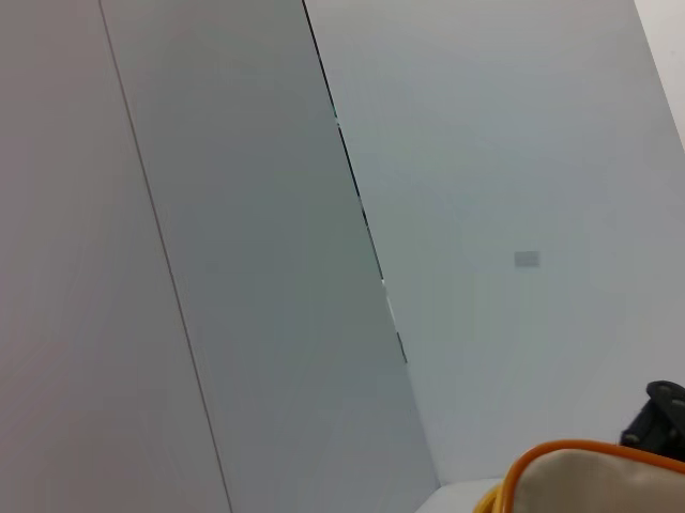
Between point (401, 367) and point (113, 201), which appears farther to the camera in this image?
point (401, 367)

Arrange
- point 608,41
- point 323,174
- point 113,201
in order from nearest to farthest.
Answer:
point 113,201, point 608,41, point 323,174

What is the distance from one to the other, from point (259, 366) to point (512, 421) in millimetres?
375

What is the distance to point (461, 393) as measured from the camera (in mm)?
886

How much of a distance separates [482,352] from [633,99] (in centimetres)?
35.9

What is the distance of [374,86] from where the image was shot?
903mm

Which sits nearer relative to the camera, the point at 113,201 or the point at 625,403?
the point at 113,201

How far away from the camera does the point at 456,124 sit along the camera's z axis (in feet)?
2.811

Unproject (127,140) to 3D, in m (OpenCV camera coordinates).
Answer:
(-0.192, -0.110, 0.607)

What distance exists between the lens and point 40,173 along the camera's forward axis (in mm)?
521

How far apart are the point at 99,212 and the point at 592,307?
1.894 feet

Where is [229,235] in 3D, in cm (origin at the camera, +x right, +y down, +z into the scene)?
(-11.2, -2.5, 68.8)

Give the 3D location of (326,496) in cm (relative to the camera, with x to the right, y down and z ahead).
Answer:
(-0.9, 25.4, 70.2)

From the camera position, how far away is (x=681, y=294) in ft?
2.482

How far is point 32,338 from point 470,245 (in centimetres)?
55.9

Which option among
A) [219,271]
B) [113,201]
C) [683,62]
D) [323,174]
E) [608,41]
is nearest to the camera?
[113,201]

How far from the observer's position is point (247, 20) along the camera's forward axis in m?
0.819

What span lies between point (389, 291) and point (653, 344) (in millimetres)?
336

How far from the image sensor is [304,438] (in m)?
0.698

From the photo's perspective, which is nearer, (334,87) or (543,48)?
(543,48)

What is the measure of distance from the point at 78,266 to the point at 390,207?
481 mm

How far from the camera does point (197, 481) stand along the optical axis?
1.849 ft

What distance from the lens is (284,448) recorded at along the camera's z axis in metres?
0.668
